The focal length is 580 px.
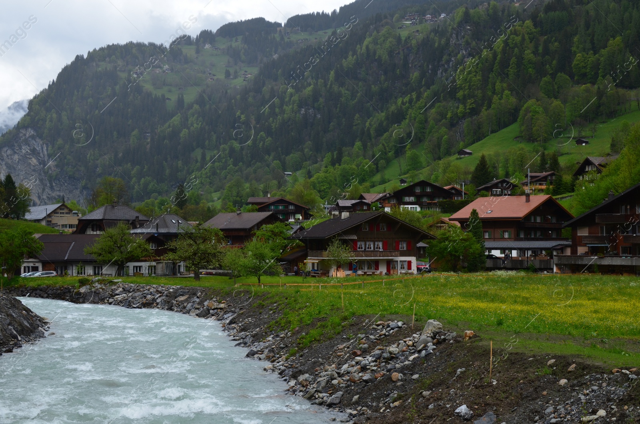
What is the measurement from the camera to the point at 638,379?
1381cm

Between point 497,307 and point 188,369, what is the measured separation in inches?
600

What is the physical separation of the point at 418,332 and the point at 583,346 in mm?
6084

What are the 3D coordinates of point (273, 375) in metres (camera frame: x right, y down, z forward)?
(-2.00, 7.03, 24.72)

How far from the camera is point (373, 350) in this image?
22609 mm

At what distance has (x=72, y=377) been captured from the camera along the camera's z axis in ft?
80.5

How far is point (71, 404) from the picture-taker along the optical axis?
2062 cm

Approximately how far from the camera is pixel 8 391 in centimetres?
2225

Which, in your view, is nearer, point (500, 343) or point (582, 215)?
point (500, 343)

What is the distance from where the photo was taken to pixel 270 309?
38.3 metres

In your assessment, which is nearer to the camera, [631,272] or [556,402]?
[556,402]

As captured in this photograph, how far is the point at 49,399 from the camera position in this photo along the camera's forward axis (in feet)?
69.6

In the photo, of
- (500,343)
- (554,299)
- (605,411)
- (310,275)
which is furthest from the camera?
(310,275)

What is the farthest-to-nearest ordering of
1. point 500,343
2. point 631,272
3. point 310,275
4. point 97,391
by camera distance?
point 310,275 > point 631,272 > point 97,391 > point 500,343

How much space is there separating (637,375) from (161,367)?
64.9ft

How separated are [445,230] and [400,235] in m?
5.79

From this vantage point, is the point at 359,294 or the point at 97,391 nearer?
the point at 97,391

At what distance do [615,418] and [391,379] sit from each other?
780 cm

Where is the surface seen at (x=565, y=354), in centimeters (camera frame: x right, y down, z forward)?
(705, 409, 1655)

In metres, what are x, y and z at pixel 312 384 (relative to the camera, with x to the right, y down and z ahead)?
(-0.30, 6.57, 21.91)

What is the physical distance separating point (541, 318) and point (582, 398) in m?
10.5

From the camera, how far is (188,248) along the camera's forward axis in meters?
62.5

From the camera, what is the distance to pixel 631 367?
47.6ft
